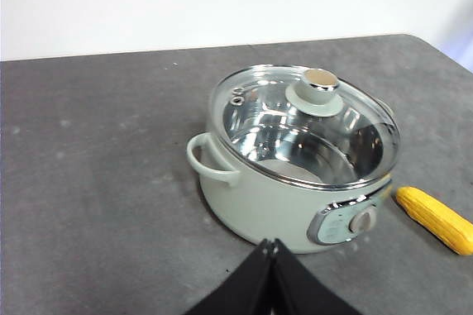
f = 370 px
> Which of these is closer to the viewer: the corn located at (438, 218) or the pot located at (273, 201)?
pot
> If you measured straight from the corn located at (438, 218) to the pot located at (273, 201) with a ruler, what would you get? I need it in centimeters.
26.9
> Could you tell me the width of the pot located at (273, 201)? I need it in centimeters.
21.7
